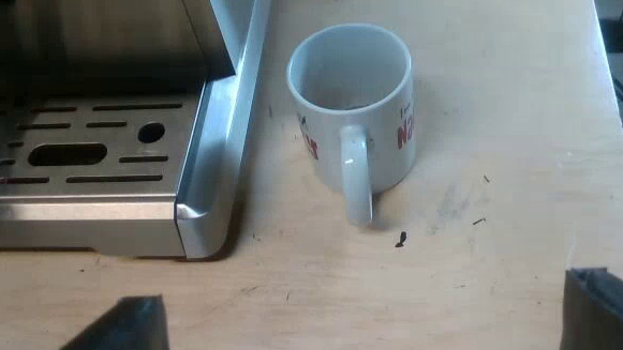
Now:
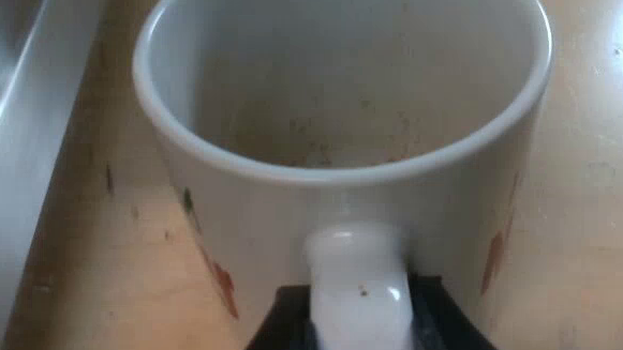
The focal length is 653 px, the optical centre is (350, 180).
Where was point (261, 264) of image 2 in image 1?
[333, 144]
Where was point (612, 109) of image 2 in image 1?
[503, 92]
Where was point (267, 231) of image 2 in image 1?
[335, 133]
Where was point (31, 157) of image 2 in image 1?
[246, 101]
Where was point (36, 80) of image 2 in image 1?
[247, 68]
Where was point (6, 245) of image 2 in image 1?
[241, 135]
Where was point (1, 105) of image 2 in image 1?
[238, 80]
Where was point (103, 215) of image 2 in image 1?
[268, 126]
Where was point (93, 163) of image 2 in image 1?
[263, 102]
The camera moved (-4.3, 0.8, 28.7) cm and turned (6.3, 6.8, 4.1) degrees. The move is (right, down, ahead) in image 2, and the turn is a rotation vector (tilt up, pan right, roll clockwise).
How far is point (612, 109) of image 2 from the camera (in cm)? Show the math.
Same point in image 1: (503, 92)
Lens distortion: small
With the camera's turn undone = (503, 92) rotated by (-6.3, -6.8, -4.1) degrees = (418, 158)
Disparity in x = 418 - 612 = -194 px
Pixels from centre = 418 - 350 = 68 px
Depth = (focal length × move right - pixels from centre × move ahead) / disparity = (653 × (-4.3) - 68 × 28.7) / (-194) = (-2807.9 - 1951.6) / (-194) = -4759.5 / (-194) = 24.5 cm
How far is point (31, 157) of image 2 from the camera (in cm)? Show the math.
Same point in image 1: (246, 101)
Lens distortion: small
With the camera's turn undone = (246, 101) rotated by (-6.3, -6.8, -4.1) degrees = (163, 183)
Disparity in x = 163 - 31 = 132 px
Pixels from centre = 163 - 350 = -187 px
Depth = (focal length × move right - pixels from centre × move ahead) / disparity = (653 × (-4.3) - (-187) × 28.7) / 132 = (-2807.9 - (-5366.9)) / 132 = 2559 / 132 = 19.4 cm
